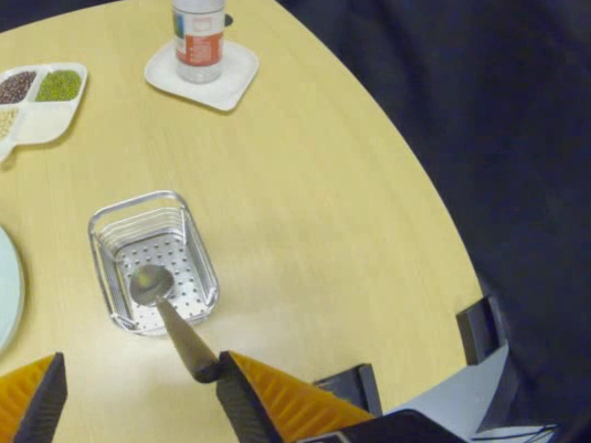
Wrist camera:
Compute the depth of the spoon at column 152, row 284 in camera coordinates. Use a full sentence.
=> The distance from the camera to the spoon at column 152, row 284 is 10.2 inches.
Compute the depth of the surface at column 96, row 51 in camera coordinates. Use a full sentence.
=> The distance from the camera to the surface at column 96, row 51 is 16.5 inches.
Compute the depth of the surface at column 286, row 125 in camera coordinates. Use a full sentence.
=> The distance from the camera to the surface at column 286, row 125 is 16.2 inches.
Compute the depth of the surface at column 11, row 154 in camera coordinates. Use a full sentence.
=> The distance from the camera to the surface at column 11, row 154 is 12.4 inches.
